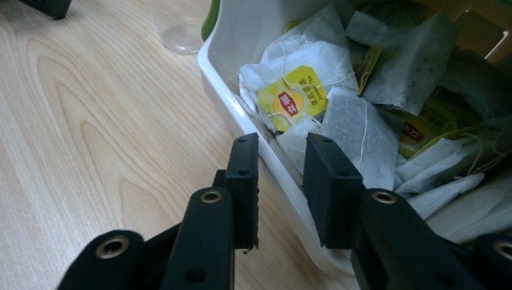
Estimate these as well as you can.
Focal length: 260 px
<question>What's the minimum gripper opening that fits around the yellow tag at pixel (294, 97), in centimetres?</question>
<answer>3.3 centimeters</answer>
